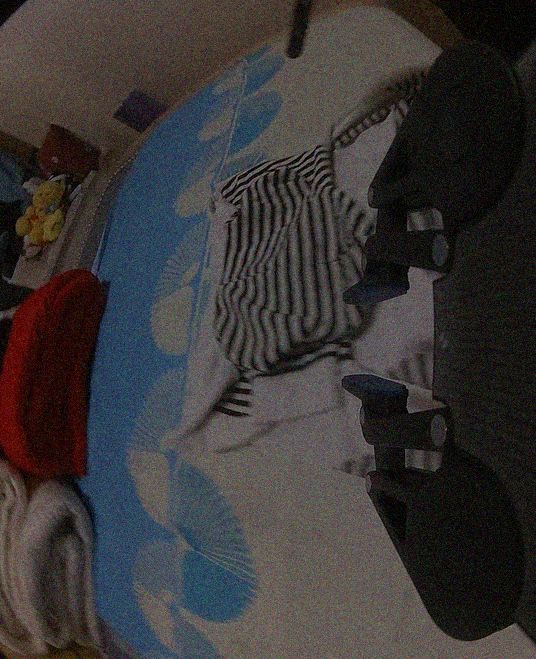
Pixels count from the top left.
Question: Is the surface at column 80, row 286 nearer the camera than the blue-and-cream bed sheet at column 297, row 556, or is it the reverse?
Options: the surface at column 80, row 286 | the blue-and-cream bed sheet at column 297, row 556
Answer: the blue-and-cream bed sheet at column 297, row 556

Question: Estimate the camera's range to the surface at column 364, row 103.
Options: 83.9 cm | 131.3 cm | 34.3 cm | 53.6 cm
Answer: 34.3 cm

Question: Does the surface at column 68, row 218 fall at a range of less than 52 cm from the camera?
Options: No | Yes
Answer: No

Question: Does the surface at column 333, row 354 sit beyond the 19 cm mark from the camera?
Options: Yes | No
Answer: Yes

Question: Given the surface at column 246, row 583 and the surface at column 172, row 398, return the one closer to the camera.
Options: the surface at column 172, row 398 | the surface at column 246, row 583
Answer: the surface at column 246, row 583

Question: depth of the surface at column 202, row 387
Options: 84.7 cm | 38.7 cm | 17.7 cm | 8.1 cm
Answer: 38.7 cm

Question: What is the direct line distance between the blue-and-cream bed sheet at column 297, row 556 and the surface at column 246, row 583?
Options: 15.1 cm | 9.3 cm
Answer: 9.3 cm

